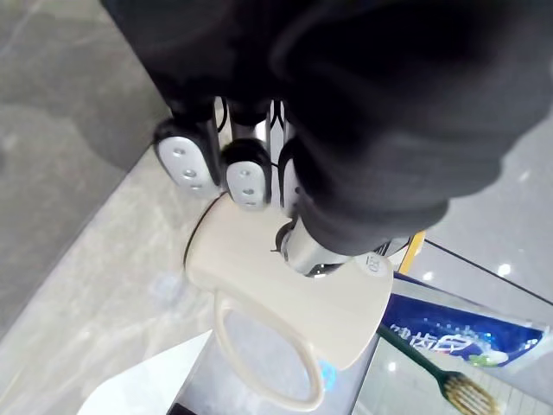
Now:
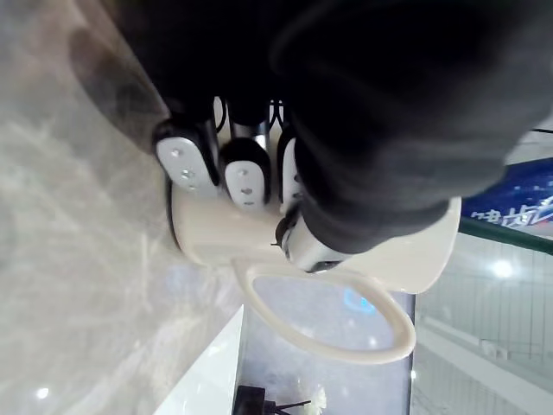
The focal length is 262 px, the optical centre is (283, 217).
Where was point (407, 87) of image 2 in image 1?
on the gripper
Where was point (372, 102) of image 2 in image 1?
on the gripper
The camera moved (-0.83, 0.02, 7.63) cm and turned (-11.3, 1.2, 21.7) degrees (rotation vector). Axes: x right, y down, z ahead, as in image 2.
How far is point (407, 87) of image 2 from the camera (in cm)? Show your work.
Same point in image 1: it moves with the camera, so can't triangulate
Depth by eye ≈ 4.5 cm
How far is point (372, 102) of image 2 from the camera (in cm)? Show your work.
Same point in image 1: it moves with the camera, so can't triangulate
Depth by eye ≈ 5.1 cm
